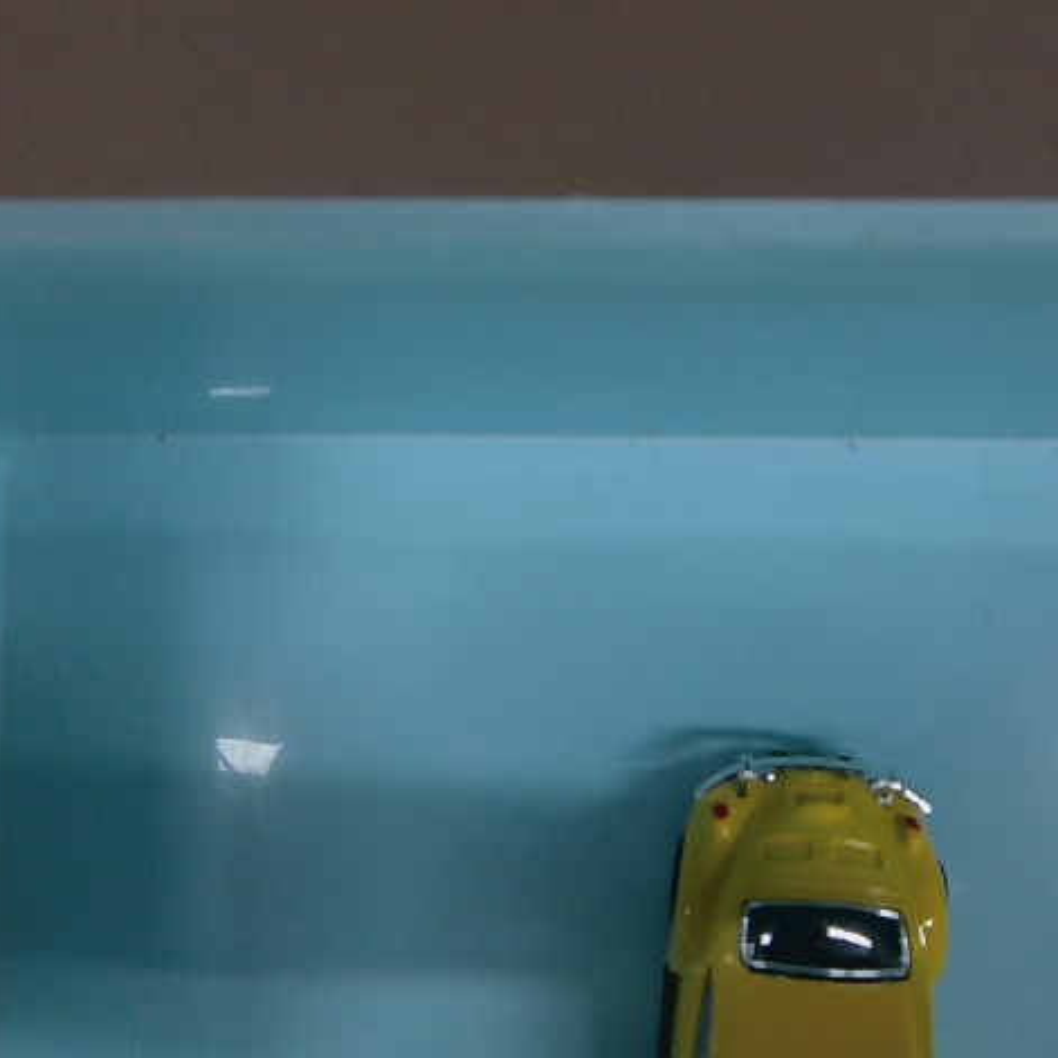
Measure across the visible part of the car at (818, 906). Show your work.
Real size ≈ 4.4 cm
Edges: (672, 906), (946, 906)
Apparent size = 946 − 672 = 274 px
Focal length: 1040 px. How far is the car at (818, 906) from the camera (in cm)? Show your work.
Distance from the camera = focal length × real size / apparent size = 1040 × 4.4 / 274 = 16.7 cm
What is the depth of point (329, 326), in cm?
13.4
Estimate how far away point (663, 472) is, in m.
0.199
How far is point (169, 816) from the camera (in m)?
0.199
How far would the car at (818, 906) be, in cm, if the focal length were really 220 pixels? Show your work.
Distance from the camera = focal length × real size / apparent size = 220 × 4.4 / 274 = 3.5 cm
